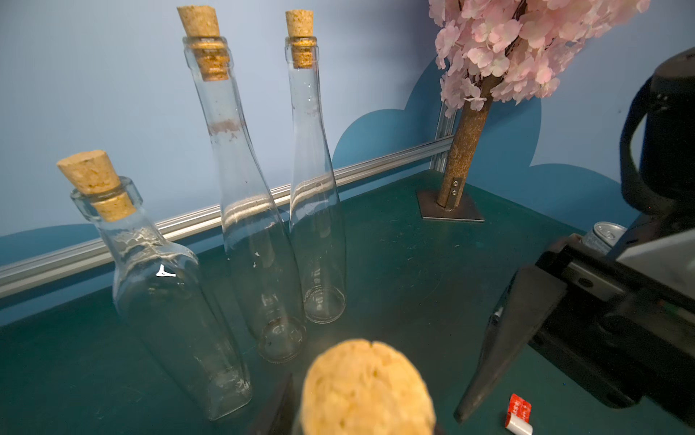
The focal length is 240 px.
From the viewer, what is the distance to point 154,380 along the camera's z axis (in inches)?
11.99

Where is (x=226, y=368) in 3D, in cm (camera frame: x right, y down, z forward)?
(-11.5, 12.1, 24.1)

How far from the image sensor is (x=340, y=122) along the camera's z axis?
57.3cm

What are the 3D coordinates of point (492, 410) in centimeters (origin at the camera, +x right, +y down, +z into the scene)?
(17.6, 18.9, 28.2)

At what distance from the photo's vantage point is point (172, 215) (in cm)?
45.6

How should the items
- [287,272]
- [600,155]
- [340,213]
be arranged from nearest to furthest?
[287,272] < [340,213] < [600,155]

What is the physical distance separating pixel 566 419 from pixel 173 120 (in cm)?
65.7

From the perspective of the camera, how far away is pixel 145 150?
0.39 m

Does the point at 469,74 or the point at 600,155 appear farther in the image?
the point at 600,155

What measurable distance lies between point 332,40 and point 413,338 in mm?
527

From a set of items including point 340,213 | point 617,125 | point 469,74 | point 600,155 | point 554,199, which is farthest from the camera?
point 554,199

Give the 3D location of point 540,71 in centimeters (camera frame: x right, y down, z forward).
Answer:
(33.0, -25.8, 40.5)

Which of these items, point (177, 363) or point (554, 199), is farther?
point (554, 199)

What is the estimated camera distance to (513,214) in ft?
1.96

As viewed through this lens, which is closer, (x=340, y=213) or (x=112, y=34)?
(x=340, y=213)

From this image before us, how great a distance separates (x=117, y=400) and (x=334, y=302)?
0.917 feet

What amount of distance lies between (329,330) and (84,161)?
30.8 cm

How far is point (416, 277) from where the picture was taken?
1.443 ft

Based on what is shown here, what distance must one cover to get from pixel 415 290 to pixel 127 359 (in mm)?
428

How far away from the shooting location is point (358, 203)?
2.092 feet

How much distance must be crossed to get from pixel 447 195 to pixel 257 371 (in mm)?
530

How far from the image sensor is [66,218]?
37.2 centimetres

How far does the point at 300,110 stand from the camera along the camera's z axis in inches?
8.75
